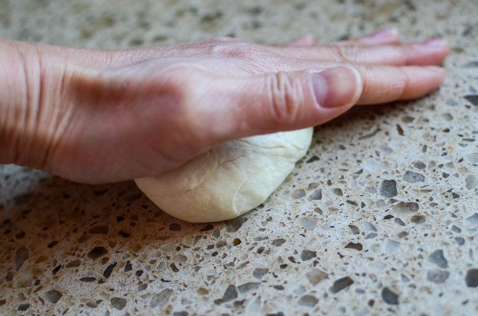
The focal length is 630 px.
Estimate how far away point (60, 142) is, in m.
0.25
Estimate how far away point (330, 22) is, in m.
0.37
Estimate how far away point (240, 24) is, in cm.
38.2
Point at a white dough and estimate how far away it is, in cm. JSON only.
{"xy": [228, 177], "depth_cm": 25.8}
